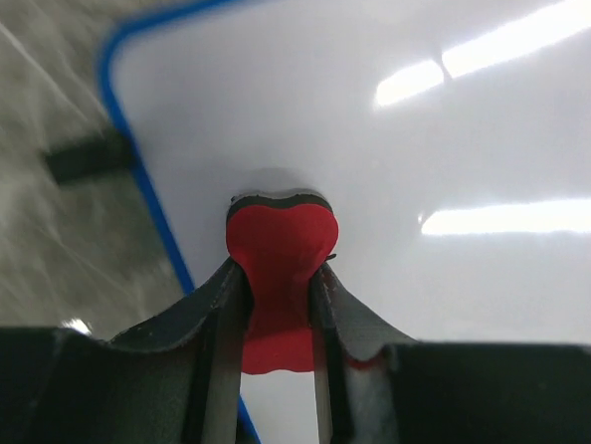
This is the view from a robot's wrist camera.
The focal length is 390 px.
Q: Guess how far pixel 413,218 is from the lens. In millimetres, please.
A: ~163 mm
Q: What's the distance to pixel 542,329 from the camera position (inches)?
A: ~7.8 in
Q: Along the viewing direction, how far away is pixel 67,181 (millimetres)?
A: ~148 mm
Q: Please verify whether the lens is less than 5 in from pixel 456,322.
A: no
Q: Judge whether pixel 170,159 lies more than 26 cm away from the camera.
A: no
